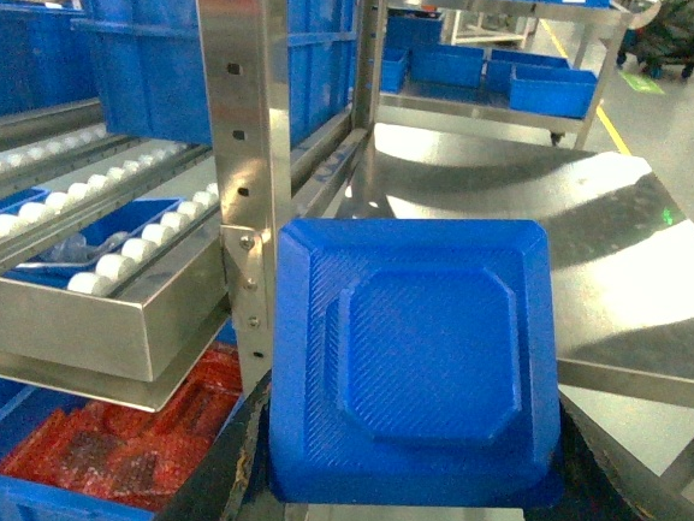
**Question:** Tell me the distance between the surface at (500, 404) and the bottom shelf at (75, 326). In centimetres, please. Number only.
**Answer:** 35.3

**Question:** Tell me the distance between the surface at (357, 183) and the surface at (580, 318). In centimetres, please. Number only.
**Answer:** 41.7

**Question:** Tell me the distance between the surface at (580, 296) and the surface at (574, 499). In centimetres, please. Number only.
**Answer:** 57.5

**Question:** Tell me the distance between the surface at (598, 362) and the surface at (533, 157). In centimetres, please. Number only.
**Answer:** 57.0

**Question:** Depth to the bottom shelf at (75, 326), please. In centimetres, please. Number only.
**Answer:** 34.7

**Question:** Compared with the surface at (580, 318), is the surface at (357, 183) closer to the camera?
**Answer:** no

**Question:** Tell me the distance from the viewpoint to the surface at (574, 499). In centimetres, please. Number only.
**Answer:** 6.8

**Question:** farther from camera: the surface at (533, 157) than the surface at (598, 362)?
**Answer:** yes

